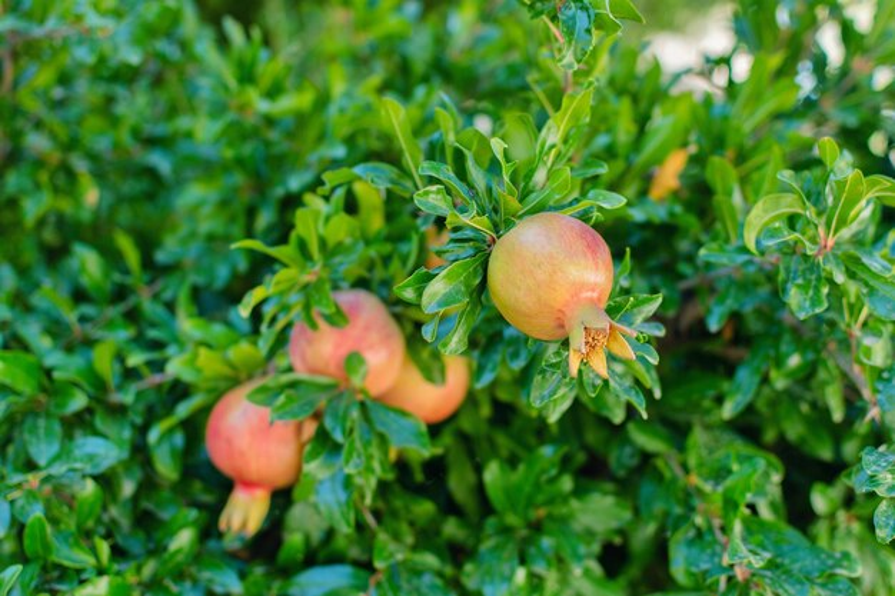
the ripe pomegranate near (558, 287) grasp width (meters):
0.061
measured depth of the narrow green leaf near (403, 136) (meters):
0.726
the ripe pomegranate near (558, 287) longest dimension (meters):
0.088
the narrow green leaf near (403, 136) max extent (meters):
0.056
